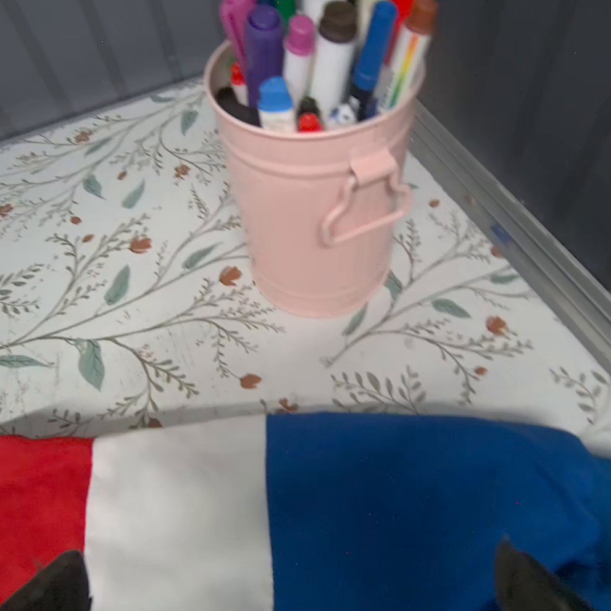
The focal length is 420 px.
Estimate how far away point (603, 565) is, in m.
0.163
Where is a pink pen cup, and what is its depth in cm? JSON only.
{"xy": [323, 195], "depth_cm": 18.0}
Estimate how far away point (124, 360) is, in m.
0.253
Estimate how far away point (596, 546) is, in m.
0.167
